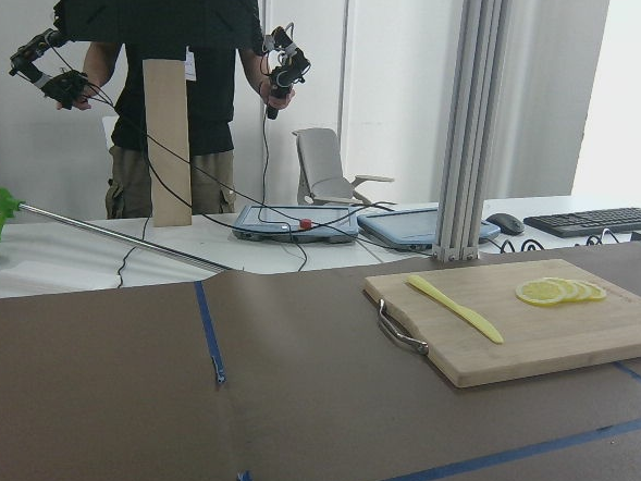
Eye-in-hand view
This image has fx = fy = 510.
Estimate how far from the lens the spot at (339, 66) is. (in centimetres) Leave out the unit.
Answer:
260
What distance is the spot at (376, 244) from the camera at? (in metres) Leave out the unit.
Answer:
1.15
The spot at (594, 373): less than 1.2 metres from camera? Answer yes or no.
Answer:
Yes.
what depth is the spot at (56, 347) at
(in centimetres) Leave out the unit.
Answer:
52
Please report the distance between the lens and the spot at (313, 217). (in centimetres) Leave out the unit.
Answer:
125
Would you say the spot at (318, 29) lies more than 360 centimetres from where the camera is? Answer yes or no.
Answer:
No.
